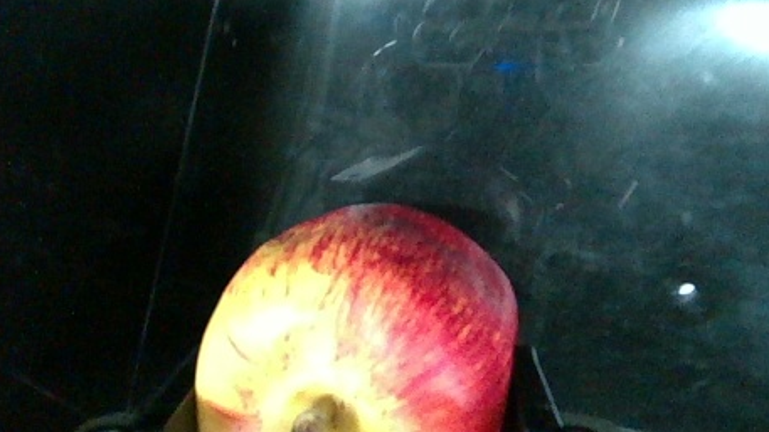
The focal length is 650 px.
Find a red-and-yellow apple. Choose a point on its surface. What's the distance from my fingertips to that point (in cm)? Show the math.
Where the fingertips would meet: at (361, 398), depth ~ 16.4 cm
Red-and-yellow apple: at (354, 374), depth ~ 11.8 cm
Ahead = object depth - fingertip depth = 11.8 - 16.4 = -4.6 cm
Right of the fingertips ~ 0.2 cm
Down from the fingertips ~ -2.2 cm
Total distance = sqrt(ahead**2 + right**2 + down**2) = sqrt((-4.6)**2 + 0.2**2 + (-2.2)**2) = 5.1 cm
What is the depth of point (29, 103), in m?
0.130
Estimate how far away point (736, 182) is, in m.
0.169
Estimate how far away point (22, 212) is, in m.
0.138
